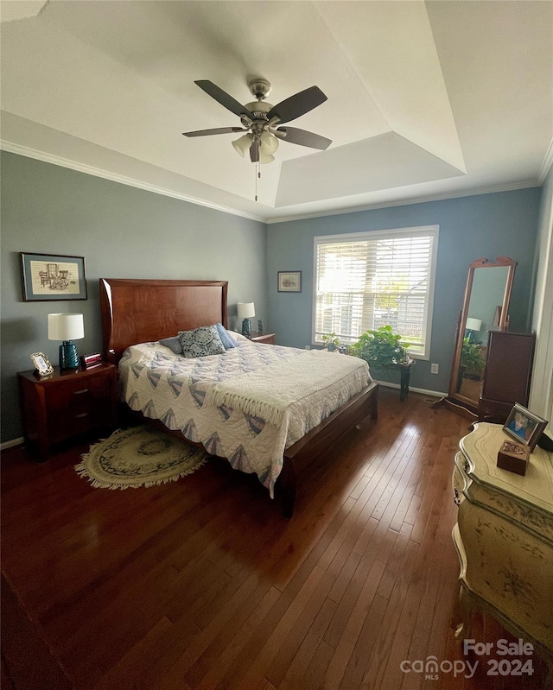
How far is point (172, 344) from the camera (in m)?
3.32
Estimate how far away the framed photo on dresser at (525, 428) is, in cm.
130.9
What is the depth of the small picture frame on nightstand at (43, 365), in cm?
248.8
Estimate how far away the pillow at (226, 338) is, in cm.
372.9
